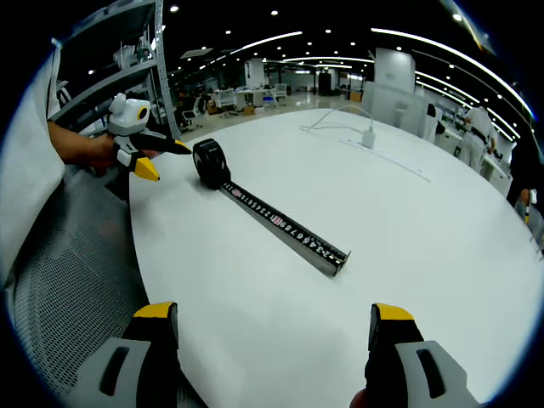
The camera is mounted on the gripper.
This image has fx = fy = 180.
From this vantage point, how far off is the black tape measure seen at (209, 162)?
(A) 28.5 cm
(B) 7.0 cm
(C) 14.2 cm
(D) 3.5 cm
A
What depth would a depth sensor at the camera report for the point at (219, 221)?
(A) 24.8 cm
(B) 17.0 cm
A
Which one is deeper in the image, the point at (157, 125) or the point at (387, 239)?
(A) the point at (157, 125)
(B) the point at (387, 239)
A
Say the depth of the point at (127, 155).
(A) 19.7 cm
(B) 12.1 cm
A
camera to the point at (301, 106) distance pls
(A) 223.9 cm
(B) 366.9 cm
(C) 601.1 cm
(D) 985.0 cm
B
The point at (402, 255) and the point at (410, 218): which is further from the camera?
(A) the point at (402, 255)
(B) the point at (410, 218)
B
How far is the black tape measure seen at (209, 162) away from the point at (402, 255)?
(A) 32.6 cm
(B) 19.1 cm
A
